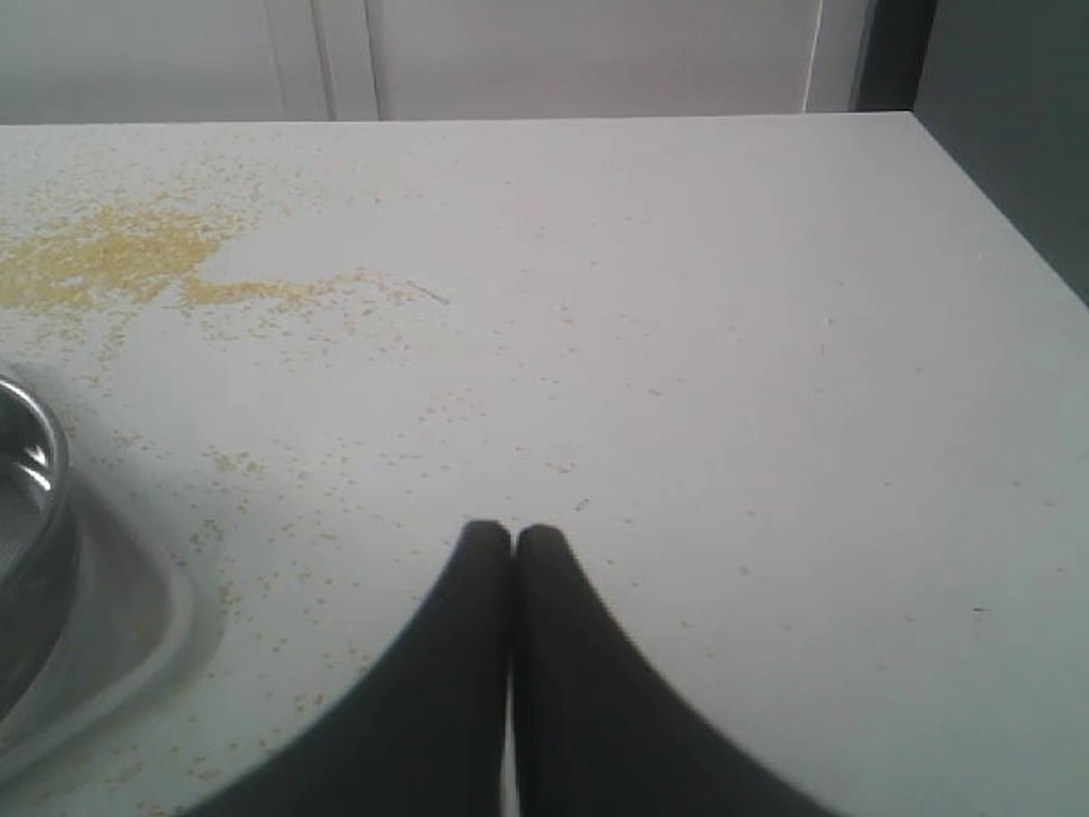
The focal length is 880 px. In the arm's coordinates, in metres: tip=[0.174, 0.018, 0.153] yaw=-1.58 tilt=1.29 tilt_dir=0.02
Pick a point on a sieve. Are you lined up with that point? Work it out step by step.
Sieve: at (17, 495)
Spot straight below the gripper: below the picture
Offset right in the picture ~ -0.212 m
Offset up in the picture ~ 0.178 m
Picture right, in the arm's axes = (cos(yaw), sin(yaw)) = (cos(-1.58), sin(-1.58)) = (-0.009, -1.000)
Picture up, in the arm's axes = (-sin(yaw), cos(yaw)) = (1.000, -0.009)
Move = offset right * picture right + offset up * picture up = -0.212 * (-0.009, -1.000) + 0.178 * (1.000, -0.009) = (0.180, 0.210) m
New position = tip + move = (0.174, 0.018) + (0.180, 0.210) = (0.354, 0.228) m
Distance to move = sqrt(0.180**2 + 0.210**2) = 0.277 m
Lined up (within 0.02 m)? 0.277 >= 0.02, so no
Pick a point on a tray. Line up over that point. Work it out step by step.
Tray: at (122, 620)
Spot straight below the gripper: below the picture
Offset right in the picture ~ -0.150 m
Offset up in the picture ~ 0.120 m
Picture right, in the arm's axes = (cos(yaw), sin(yaw)) = (cos(-1.58), sin(-1.58)) = (-0.009, -1.000)
Picture up, in the arm's axes = (-sin(yaw), cos(yaw)) = (1.000, -0.009)
Move = offset right * picture right + offset up * picture up = -0.150 * (-0.009, -1.000) + 0.120 * (1.000, -0.009) = (0.121, 0.149) m
New position = tip + move = (0.174, 0.018) + (0.121, 0.149) = (0.295, 0.167) m
Distance to move = sqrt(0.121**2 + 0.149**2) = 0.192 m
Already lined up (within 0.02 m)? 0.192 >= 0.02, so no
